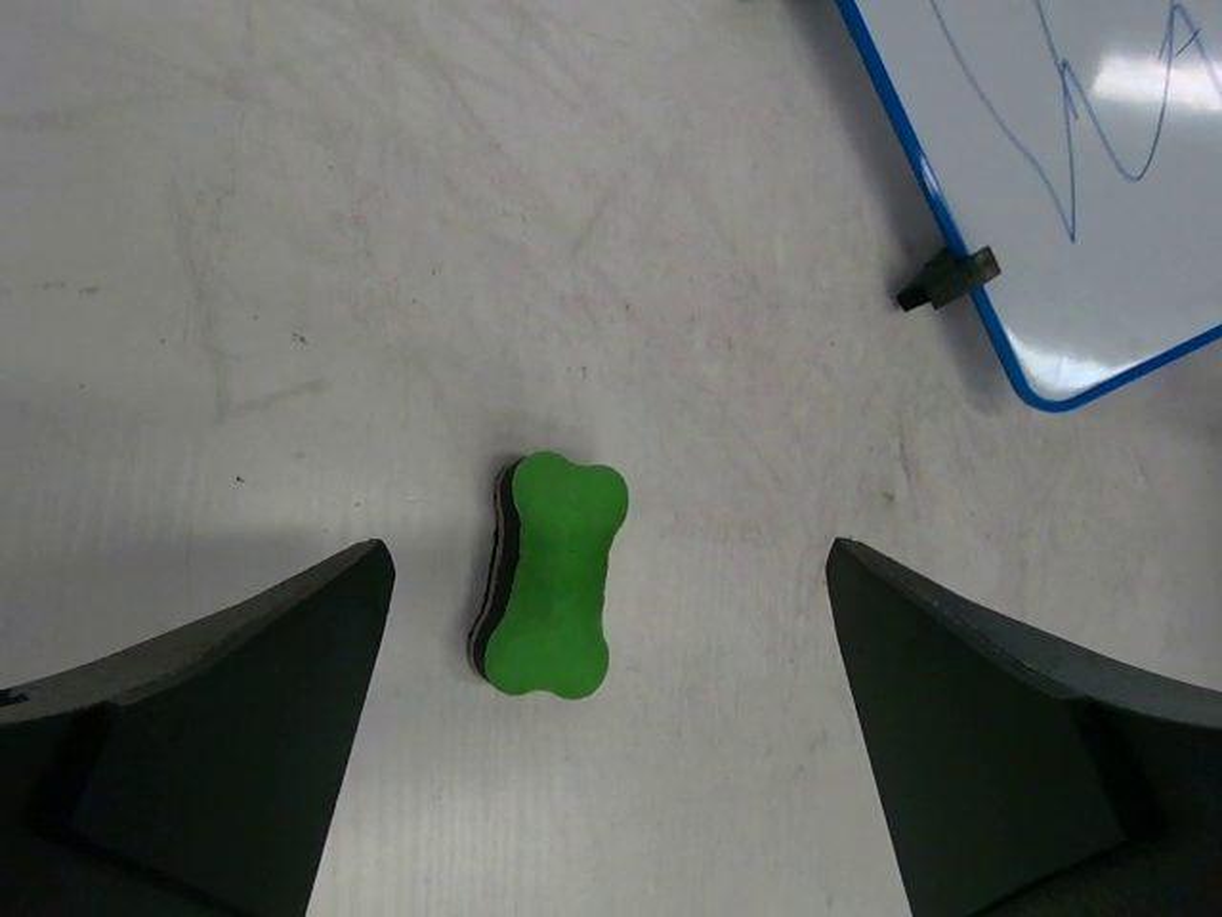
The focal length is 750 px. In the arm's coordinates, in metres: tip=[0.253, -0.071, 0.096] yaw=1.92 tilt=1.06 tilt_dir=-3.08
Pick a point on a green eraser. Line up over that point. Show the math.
Green eraser: pixel (537, 639)
Spot straight below the gripper: (474, 553)
Error right in the image: about 0.014 m
Error up in the image: about -0.024 m
Image right, in the arm's axes = (cos(yaw), sin(yaw)) = (cos(1.92), sin(1.92)) = (-0.342, 0.940)
Image up, in the arm's axes = (-sin(yaw), cos(yaw)) = (-0.940, -0.342)
Move = error right * image right + error up * image up = 0.014 * (-0.342, 0.940) + (-0.024) * (-0.940, -0.342) = (0.018, 0.021) m
Goal = tip + move = (0.253, -0.071) + (0.018, 0.021) = (0.271, -0.050) m
Length of the move = sqrt(0.018^2 + 0.021^2) = 0.028 m
Lined up before moving (within 0.02 m)? 0.028 >= 0.02, so no
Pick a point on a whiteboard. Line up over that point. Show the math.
Whiteboard: pixel (1058, 123)
Spot straight below the gripper: (474, 553)
Error right in the image: about 0.223 m
Error up in the image: about 0.173 m
Image right, in the arm's axes = (cos(yaw), sin(yaw)) = (cos(1.92), sin(1.92)) = (-0.342, 0.940)
Image up, in the arm's axes = (-sin(yaw), cos(yaw)) = (-0.940, -0.342)
Move = error right * image right + error up * image up = 0.223 * (-0.342, 0.940) + 0.173 * (-0.940, -0.342) = (-0.239, 0.150) m
Goal = tip + move = (0.253, -0.071) + (-0.239, 0.150) = (0.014, 0.079) m
Length of the move = sqrt((-0.239)^2 + 0.150^2) = 0.282 m
Lined up before moving (within 0.02 m)? 0.282 >= 0.02, so no
